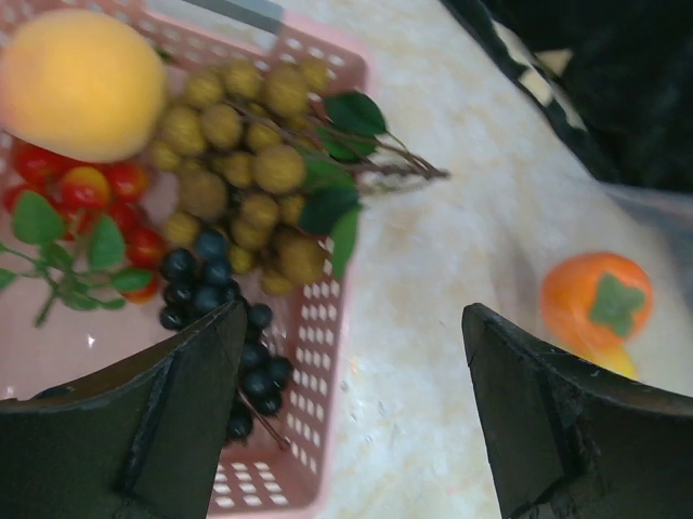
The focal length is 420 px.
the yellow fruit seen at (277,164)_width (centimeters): 2.7
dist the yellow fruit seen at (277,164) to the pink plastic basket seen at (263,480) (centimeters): 18.3
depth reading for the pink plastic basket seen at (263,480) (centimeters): 24.9
